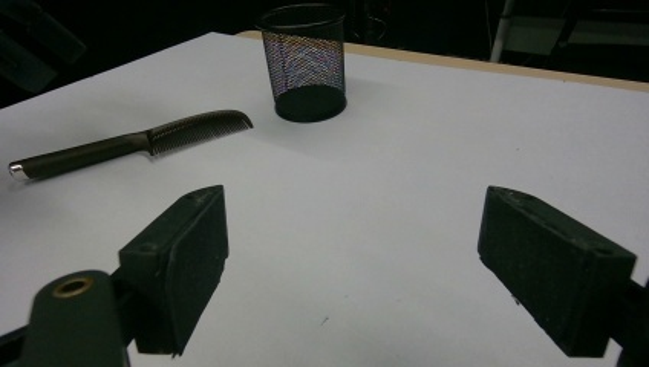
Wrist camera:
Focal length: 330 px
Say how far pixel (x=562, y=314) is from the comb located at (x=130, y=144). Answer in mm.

Roughly 361 millimeters

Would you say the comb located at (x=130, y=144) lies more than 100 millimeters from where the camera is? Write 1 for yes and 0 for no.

1

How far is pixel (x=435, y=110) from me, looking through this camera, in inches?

Roughly 13.9 inches

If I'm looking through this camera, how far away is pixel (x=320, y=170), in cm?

Roughly 29.0 centimeters

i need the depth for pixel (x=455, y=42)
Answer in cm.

Roughly 190.3 centimeters

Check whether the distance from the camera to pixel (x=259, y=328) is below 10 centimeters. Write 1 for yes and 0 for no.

0

